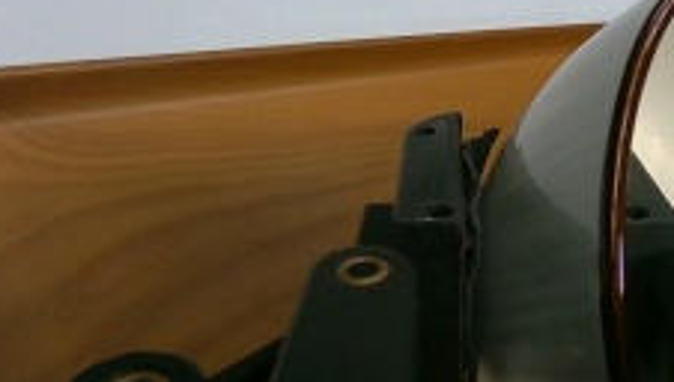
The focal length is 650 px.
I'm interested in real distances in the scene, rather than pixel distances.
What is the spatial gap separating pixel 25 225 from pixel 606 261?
129 mm

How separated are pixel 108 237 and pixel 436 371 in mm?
103

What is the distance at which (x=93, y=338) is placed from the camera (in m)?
0.150

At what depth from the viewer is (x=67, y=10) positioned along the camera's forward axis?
189 millimetres

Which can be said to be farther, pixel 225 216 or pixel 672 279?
pixel 225 216

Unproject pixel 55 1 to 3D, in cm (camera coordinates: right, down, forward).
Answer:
(-7.6, -5.2, 18.9)

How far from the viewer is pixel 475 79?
24.2 centimetres

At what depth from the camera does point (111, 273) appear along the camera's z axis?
158 mm

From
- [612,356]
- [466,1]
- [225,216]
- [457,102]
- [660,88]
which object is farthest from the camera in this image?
[466,1]

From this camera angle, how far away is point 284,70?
0.655 feet

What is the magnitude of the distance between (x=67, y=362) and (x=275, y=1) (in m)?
0.130

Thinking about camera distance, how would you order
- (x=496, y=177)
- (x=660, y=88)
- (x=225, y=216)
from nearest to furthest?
(x=496, y=177)
(x=660, y=88)
(x=225, y=216)

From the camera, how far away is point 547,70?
0.263 meters

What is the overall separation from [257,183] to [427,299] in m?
0.107

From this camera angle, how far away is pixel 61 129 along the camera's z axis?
168 millimetres

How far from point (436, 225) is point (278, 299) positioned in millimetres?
93

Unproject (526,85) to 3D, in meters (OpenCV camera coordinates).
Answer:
(0.077, -0.043, 0.253)

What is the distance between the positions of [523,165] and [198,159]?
0.356 feet

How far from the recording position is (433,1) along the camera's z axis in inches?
10.19

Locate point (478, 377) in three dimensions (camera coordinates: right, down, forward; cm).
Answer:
(2.0, 2.6, 9.1)

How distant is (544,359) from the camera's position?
77 mm

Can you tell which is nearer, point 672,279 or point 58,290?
point 672,279

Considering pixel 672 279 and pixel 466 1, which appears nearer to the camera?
pixel 672 279
